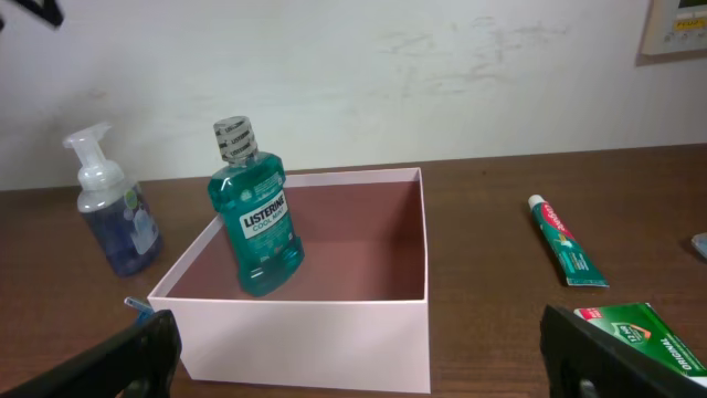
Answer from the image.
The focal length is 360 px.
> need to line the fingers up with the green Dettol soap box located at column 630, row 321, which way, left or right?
right
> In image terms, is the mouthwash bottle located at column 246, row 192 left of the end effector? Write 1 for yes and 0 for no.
1
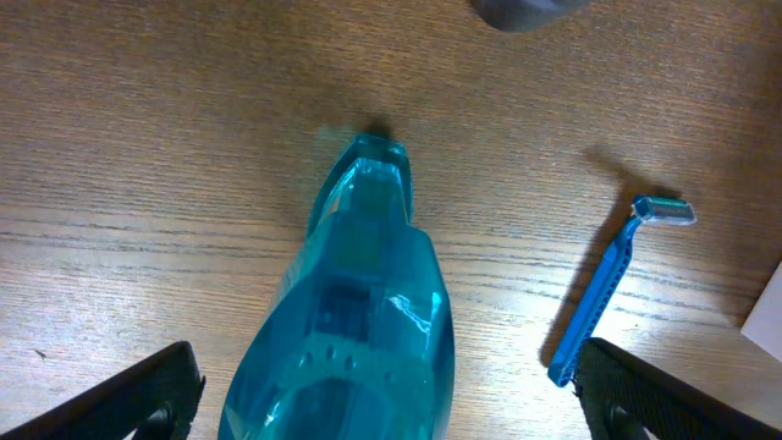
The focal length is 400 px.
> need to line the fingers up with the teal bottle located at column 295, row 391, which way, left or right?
left
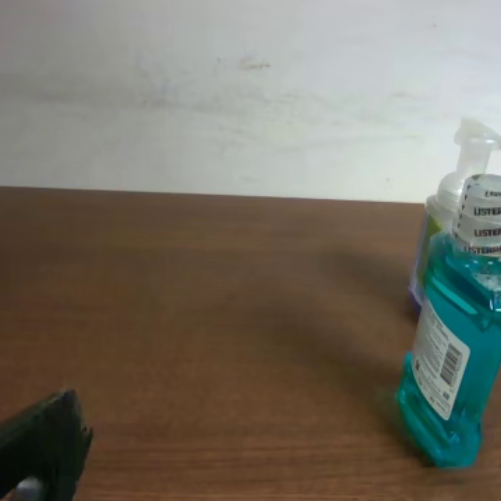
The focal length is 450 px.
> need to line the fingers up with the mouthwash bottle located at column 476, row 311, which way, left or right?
right
